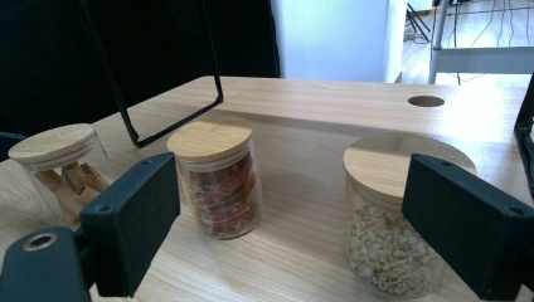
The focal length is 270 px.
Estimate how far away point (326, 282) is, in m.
0.186
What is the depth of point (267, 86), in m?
0.592
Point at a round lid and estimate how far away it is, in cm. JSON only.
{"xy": [210, 139], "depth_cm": 20.7}
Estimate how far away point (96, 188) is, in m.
0.256
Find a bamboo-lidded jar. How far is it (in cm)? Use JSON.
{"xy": [59, 155], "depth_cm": 22.8}
